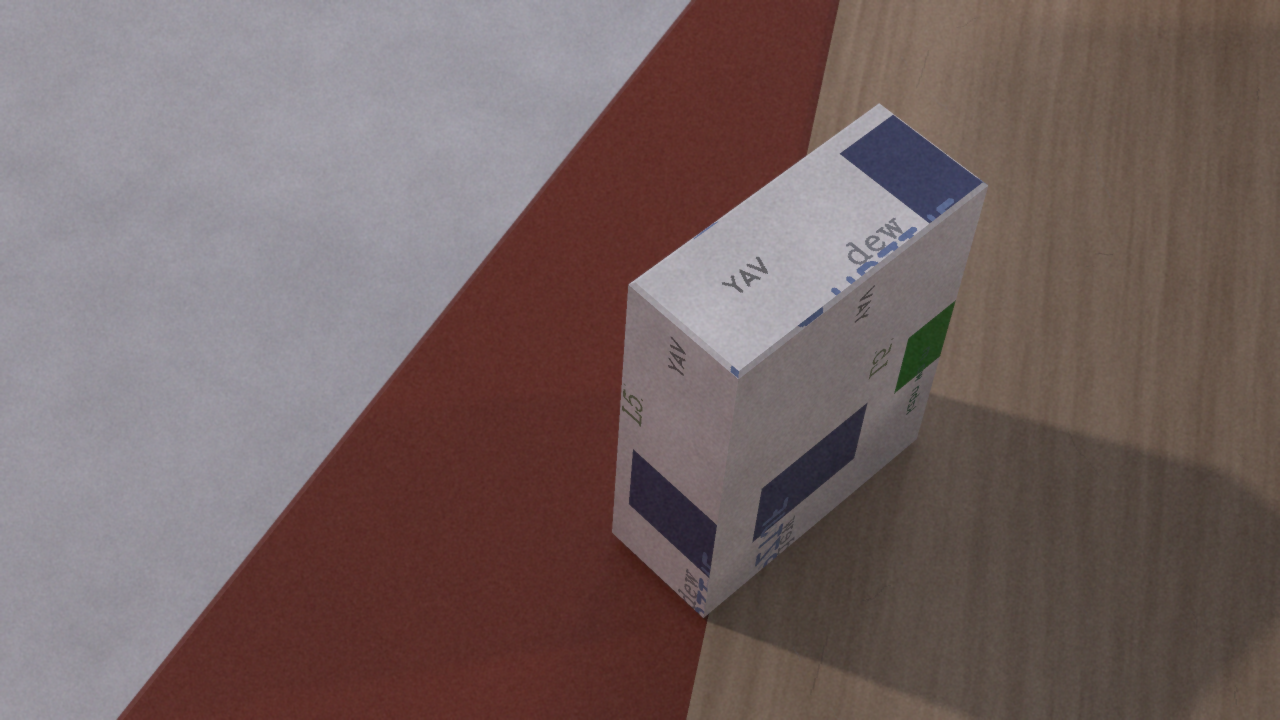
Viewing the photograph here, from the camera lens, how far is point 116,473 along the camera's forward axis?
1262 millimetres

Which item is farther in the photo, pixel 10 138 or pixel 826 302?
pixel 10 138

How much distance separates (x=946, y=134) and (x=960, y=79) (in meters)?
0.019

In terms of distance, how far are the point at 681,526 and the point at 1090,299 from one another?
0.413 feet

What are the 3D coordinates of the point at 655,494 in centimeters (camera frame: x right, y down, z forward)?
(0.3, 2.6, 38.9)

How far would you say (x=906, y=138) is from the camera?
14.57 inches

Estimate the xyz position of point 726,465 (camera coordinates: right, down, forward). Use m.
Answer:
(0.015, 0.019, 0.359)

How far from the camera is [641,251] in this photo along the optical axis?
46.3 cm

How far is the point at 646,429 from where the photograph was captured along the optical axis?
1.232 feet

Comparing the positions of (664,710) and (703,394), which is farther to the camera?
(664,710)

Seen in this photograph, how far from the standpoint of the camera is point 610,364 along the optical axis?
0.444 m

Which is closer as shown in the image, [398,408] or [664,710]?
[664,710]

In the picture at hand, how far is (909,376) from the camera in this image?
1.319 feet

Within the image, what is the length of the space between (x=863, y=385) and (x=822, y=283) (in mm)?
42

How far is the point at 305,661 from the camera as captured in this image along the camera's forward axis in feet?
1.306

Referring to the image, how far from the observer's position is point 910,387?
1.335 ft

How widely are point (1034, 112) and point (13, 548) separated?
89.5 cm
